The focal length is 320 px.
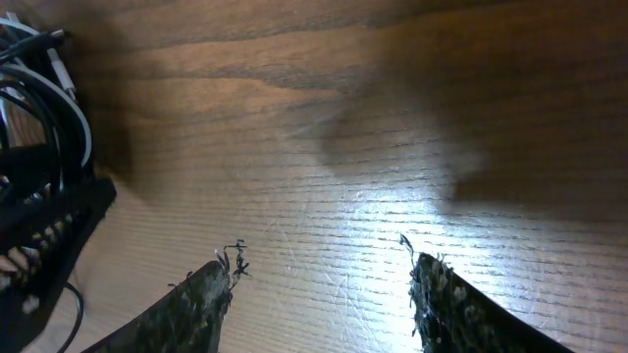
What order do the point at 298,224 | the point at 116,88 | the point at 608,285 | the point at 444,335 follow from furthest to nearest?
the point at 116,88
the point at 298,224
the point at 608,285
the point at 444,335

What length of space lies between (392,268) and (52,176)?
19.3 centimetres

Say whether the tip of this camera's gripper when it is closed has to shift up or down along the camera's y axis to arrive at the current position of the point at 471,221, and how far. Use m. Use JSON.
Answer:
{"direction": "up", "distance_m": 0.019}

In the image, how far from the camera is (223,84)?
14.0cm

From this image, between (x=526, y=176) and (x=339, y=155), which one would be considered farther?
(x=339, y=155)

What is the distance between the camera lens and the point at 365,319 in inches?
5.58

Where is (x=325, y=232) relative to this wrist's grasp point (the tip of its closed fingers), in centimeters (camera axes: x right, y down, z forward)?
(0.6, -1.0, 4.3)

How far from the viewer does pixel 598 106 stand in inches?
3.33

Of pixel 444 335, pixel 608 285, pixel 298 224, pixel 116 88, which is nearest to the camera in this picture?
pixel 444 335

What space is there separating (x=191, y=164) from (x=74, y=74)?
0.330ft

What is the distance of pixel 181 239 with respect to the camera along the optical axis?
18.7 cm

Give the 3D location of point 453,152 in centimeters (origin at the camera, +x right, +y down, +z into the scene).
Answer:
(4.7, -0.7, 10.5)

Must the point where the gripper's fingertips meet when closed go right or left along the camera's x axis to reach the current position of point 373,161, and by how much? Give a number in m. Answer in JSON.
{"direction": "right", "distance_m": 0.023}

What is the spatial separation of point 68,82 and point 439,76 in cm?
20.2

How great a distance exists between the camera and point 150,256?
0.207m

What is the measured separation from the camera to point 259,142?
0.459ft

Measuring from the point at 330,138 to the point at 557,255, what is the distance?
0.276 ft

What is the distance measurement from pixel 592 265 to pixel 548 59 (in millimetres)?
63

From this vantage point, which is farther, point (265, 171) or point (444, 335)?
point (265, 171)

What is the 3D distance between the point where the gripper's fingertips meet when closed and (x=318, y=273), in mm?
52

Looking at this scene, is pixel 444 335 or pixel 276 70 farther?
pixel 276 70

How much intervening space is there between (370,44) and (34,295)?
178mm

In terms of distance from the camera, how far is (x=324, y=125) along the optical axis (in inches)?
4.85

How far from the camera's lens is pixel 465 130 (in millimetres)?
101

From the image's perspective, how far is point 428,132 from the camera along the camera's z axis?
0.349 feet

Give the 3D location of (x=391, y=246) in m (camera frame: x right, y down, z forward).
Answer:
(0.031, 0.028, 0.125)

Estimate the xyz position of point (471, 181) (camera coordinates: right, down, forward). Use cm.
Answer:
(5.3, 0.2, 10.5)
